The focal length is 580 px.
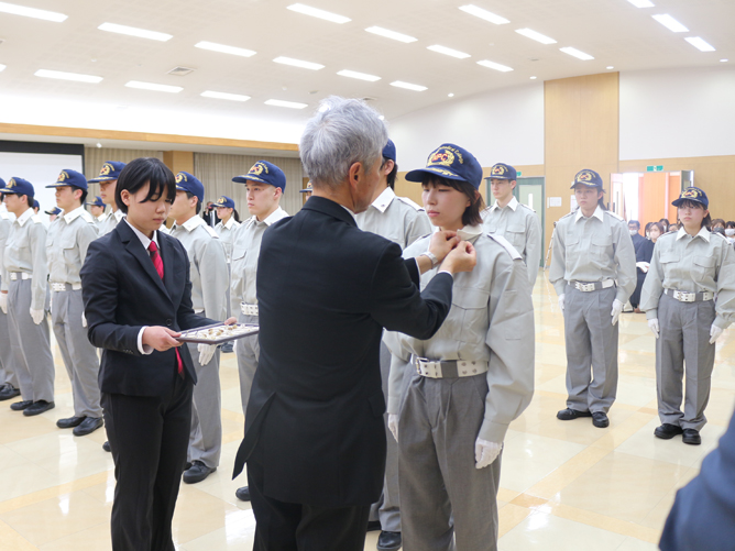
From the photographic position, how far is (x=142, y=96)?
51.1 ft

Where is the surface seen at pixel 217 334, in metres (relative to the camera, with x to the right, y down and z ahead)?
(-0.53, 0.21, 2.02)

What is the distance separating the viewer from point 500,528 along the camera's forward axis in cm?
298

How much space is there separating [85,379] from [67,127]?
14130 millimetres

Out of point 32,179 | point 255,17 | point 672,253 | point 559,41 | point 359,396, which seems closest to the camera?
point 359,396

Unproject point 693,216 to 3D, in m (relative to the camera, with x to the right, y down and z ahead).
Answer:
(2.37, -0.43, 4.20)

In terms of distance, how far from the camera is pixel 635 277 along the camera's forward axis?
4.64 m

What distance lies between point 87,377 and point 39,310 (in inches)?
29.3

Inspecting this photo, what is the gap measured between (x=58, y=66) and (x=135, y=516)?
13231 mm

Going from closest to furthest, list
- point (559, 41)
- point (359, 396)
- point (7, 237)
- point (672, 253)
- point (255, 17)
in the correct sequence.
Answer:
point (359, 396) < point (672, 253) < point (7, 237) < point (255, 17) < point (559, 41)

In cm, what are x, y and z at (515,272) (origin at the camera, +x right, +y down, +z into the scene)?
(51, -1, 199)

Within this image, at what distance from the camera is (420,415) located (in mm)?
2082

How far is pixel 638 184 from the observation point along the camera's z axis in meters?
15.1

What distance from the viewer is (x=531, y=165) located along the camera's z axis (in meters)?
17.4

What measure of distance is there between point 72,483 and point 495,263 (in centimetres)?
316

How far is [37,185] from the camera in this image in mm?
16766

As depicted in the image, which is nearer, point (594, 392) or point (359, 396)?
point (359, 396)

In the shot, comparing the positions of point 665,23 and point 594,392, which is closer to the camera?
point 594,392

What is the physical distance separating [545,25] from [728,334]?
7215 mm

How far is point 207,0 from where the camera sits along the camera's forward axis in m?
9.55

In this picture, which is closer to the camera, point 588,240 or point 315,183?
point 315,183

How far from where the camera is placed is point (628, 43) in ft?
42.8

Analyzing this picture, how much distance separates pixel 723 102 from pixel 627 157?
2503 mm
